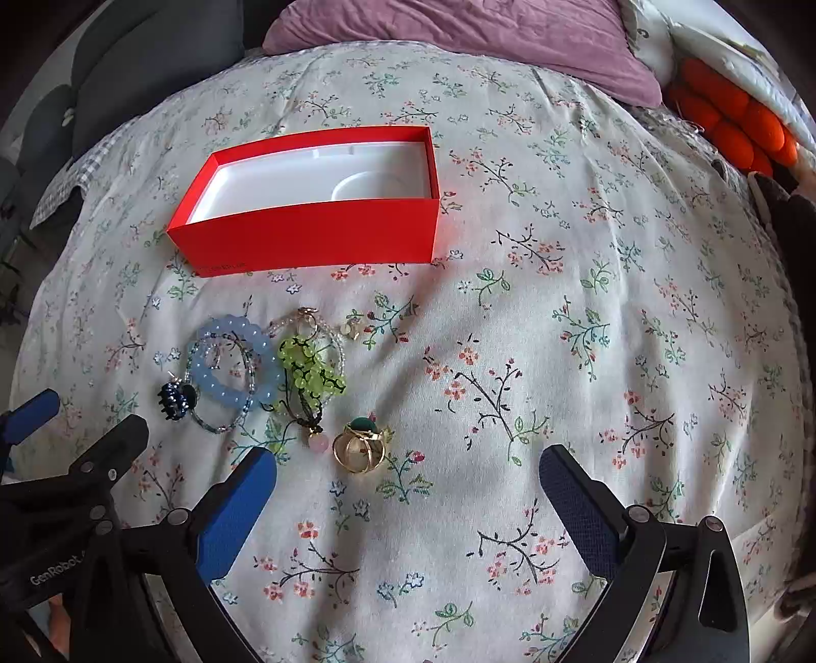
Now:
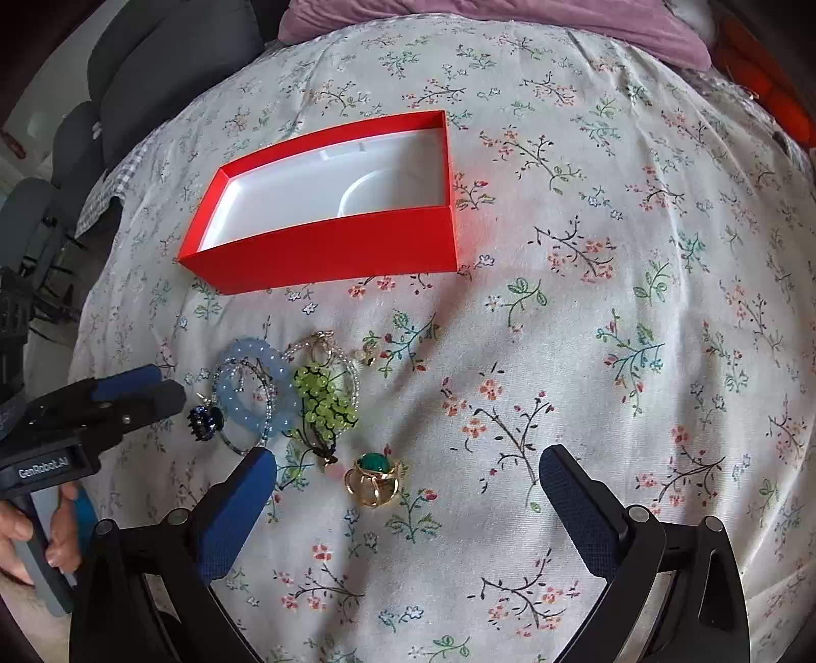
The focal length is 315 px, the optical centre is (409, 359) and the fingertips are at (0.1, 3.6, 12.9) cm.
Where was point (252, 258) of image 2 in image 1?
[242, 236]
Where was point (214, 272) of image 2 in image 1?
[199, 249]
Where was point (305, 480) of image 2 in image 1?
[286, 454]
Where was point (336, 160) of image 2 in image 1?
[326, 159]
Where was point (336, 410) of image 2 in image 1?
[325, 376]
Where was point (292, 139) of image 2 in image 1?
[286, 136]
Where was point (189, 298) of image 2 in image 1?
[163, 279]
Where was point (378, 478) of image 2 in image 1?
[369, 439]
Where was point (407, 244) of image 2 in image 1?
[393, 232]
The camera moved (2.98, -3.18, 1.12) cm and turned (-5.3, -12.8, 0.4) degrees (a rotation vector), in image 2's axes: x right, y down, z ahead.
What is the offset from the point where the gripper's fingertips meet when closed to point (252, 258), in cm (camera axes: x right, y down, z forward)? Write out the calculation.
Match in image 1: (242, 236)
Lens distortion: large, but it has little effect on this depth
Without the rotation = (242, 236) rotated by (5.3, 12.8, -0.4) degrees = (318, 215)
Parallax in x = 318 − 252 = 66 px
Pixels from centre = 318 − 409 = -91 px
Depth = (focal length × move right − pixels from centre × move ahead) / parallax = (315 × 2.98 − (-91) × 1.12) / 66 = (938.7 − (-101.92)) / 66 = 1040.62 / 66 = 15.8 cm
Right of the camera ≈ -9.0 cm
Down from the camera ≈ -5.7 cm
From the fingertips = (right, down, depth) − fingertips = (-9.0, -5.7, 15.8) − (0.1, 3.6, 12.9) = (-9.1, -9.3, 2.9) cm
Would the fingertips close on that exact spot? no
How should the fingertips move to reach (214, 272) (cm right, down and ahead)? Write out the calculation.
Match in image 1: (199, 249)
Lens distortion: too large to triangulate
Estimated depth ≈ 17.6 cm
Right of the camera ≈ -13.0 cm
Down from the camera ≈ -5.8 cm
From the fingertips = (right, down, depth) − fingertips = (-13.0, -5.8, 17.6) − (0.1, 3.6, 12.9) = (-13.1, -9.4, 4.7) cm
Would the fingertips close on that exact spot? no
